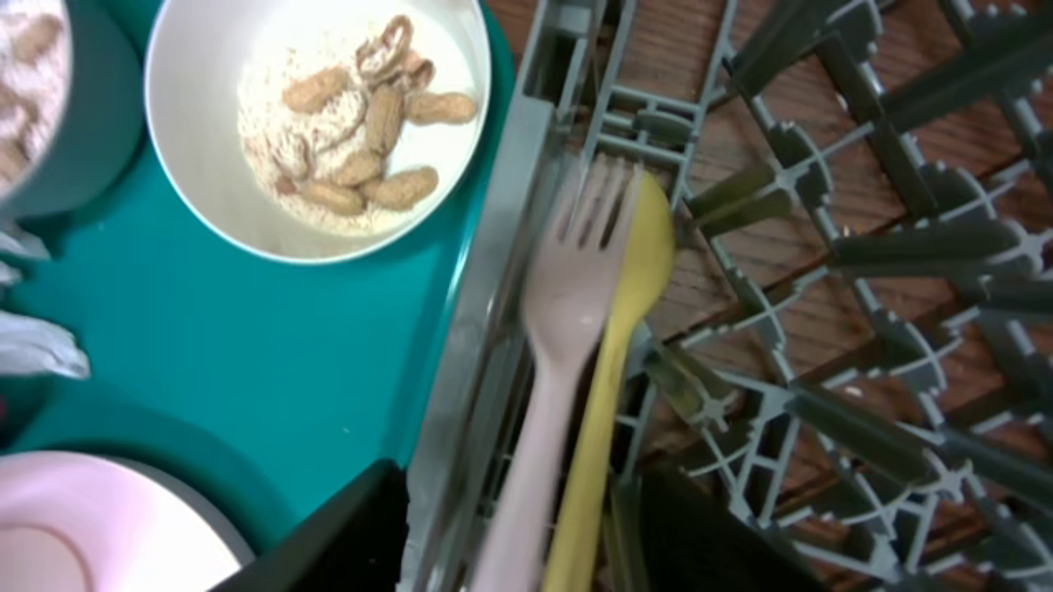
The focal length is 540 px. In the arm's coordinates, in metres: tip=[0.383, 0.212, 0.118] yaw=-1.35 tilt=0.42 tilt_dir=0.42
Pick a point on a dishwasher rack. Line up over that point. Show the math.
Dishwasher rack: at (912, 467)
Where the gripper would land: (540, 408)
Offset right in the picture ≈ 0.086 m
Offset up in the picture ≈ -0.004 m
Picture right, in the arm's axes = (cos(yaw), sin(yaw)) = (cos(-1.35), sin(-1.35)) = (0.219, -0.976)
Picture up, in the arm's axes = (-sin(yaw), cos(yaw)) = (0.976, 0.219)
Move = offset right × picture right + offset up × picture up = 0.086 × (0.219, -0.976) + (-0.004) × (0.976, 0.219) = (0.015, -0.085) m
Target = tip + move = (0.383, 0.212) + (0.015, -0.085) = (0.398, 0.127) m
Distance to move = √(0.015² + (-0.085)²) = 0.086 m
Lined up to begin with (within 0.02 m)? 0.086 ≥ 0.02, so no
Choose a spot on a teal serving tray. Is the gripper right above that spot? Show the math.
Teal serving tray: at (265, 359)
Where the gripper would land: (540, 408)
Offset right in the picture ≈ -0.120 m
Offset up in the picture ≈ 0.003 m
Picture right, in the arm's axes = (cos(yaw), sin(yaw)) = (cos(-1.35), sin(-1.35)) = (0.219, -0.976)
Picture up, in the arm's axes = (-sin(yaw), cos(yaw)) = (0.976, 0.219)
Move = offset right × picture right + offset up × picture up = -0.120 × (0.219, -0.976) + 0.003 × (0.976, 0.219) = (-0.023, 0.118) m
Target = tip + move = (0.383, 0.212) + (-0.023, 0.118) = (0.360, 0.330) m
Distance to move = √((-0.023)² + 0.118²) = 0.120 m
Lined up (within 0.02 m)? 0.120 ≥ 0.02, so no
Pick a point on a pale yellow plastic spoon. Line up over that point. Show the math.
Pale yellow plastic spoon: at (649, 249)
Where the gripper would land: (540, 408)
Offset right in the picture ≈ 0.034 m
Offset up in the picture ≈ 0.048 m
Picture right, in the arm's axes = (cos(yaw), sin(yaw)) = (cos(-1.35), sin(-1.35)) = (0.219, -0.976)
Picture up, in the arm's axes = (-sin(yaw), cos(yaw)) = (0.976, 0.219)
Move = offset right × picture right + offset up × picture up = 0.034 × (0.219, -0.976) + 0.048 × (0.976, 0.219) = (0.054, -0.023) m
Target = tip + move = (0.383, 0.212) + (0.054, -0.023) = (0.437, 0.189) m
Distance to move = √(0.054² + (-0.023)²) = 0.059 m
Lined up to begin with (within 0.02 m)? 0.059 ≥ 0.02, so no
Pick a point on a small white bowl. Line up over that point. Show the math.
Small white bowl: at (209, 33)
Where the gripper would land: (540, 408)
Offset right in the picture ≈ -0.123 m
Offset up in the picture ≈ 0.126 m
Picture right, in the arm's axes = (cos(yaw), sin(yaw)) = (cos(-1.35), sin(-1.35)) = (0.219, -0.976)
Picture up, in the arm's axes = (-sin(yaw), cos(yaw)) = (0.976, 0.219)
Move = offset right × picture right + offset up × picture up = -0.123 × (0.219, -0.976) + 0.126 × (0.976, 0.219) = (0.096, 0.148) m
Target = tip + move = (0.383, 0.212) + (0.096, 0.148) = (0.479, 0.360) m
Distance to move = √(0.096² + 0.148²) = 0.176 m
Lined up to begin with (within 0.02 m)? 0.176 ≥ 0.02, so no
